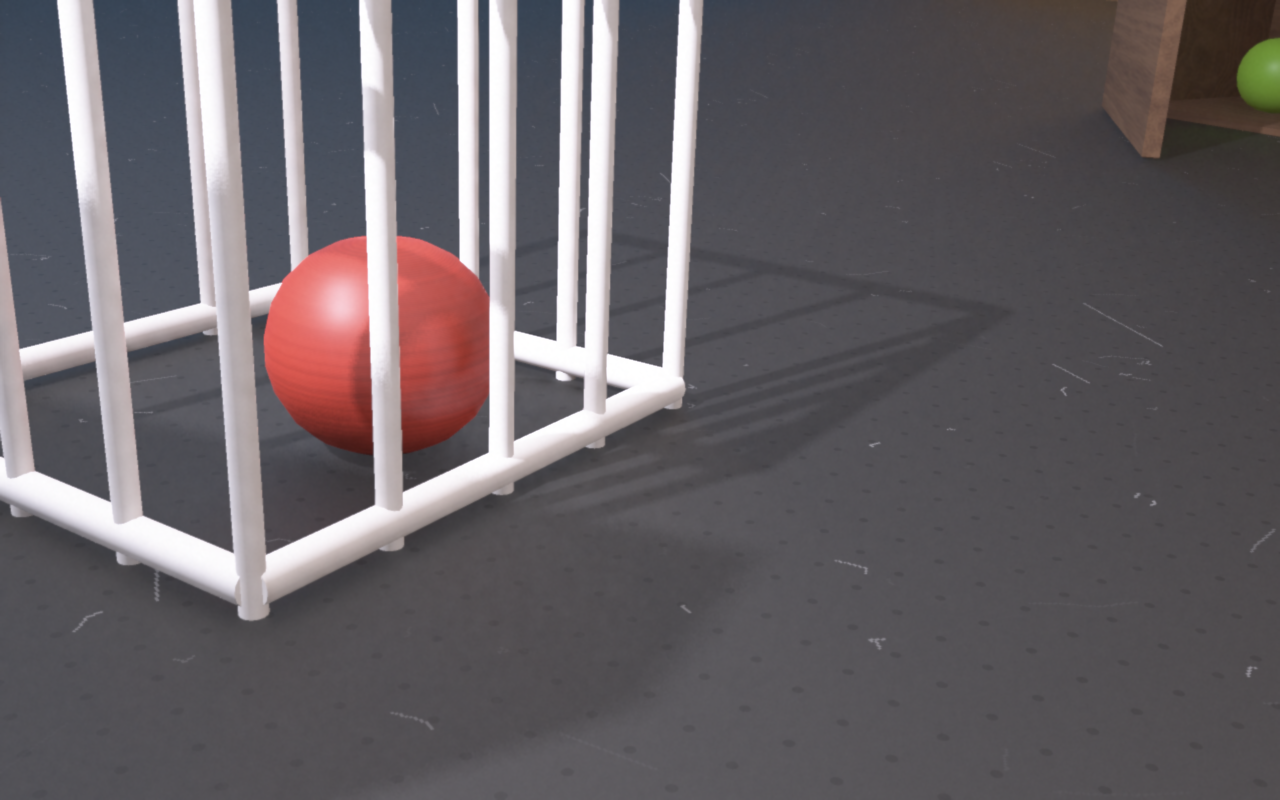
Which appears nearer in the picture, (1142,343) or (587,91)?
(1142,343)

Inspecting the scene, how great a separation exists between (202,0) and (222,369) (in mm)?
85

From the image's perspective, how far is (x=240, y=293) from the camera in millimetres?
314

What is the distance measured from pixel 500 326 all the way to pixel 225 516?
0.100 meters

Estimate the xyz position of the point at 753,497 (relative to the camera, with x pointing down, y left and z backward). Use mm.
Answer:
(31, -36, -427)

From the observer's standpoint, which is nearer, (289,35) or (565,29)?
(565,29)

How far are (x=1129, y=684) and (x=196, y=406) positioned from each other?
1.076 ft

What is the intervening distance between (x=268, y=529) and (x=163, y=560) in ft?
0.141

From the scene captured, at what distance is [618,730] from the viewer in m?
0.302

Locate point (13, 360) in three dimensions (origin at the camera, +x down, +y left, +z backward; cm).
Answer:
(-1.1, 17.7, -37.8)

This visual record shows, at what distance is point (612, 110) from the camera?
1.387 feet

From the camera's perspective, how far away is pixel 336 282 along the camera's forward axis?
0.413 metres

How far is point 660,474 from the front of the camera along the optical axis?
0.442 metres

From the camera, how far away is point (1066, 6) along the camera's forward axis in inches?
129.35

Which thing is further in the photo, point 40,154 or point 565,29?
point 40,154

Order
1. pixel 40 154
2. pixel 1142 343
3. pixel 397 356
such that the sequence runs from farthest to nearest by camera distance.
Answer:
pixel 40 154 > pixel 1142 343 > pixel 397 356

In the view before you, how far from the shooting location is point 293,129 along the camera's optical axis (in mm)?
575

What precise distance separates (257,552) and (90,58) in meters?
0.127

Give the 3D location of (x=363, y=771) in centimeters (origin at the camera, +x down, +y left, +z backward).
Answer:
(7.9, 5.9, -28.4)

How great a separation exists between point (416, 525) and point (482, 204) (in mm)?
475

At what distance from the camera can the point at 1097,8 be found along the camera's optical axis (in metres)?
3.254

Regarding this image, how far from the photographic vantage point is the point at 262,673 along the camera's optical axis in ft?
1.046

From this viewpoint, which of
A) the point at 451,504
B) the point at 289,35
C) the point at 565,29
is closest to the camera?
the point at 451,504
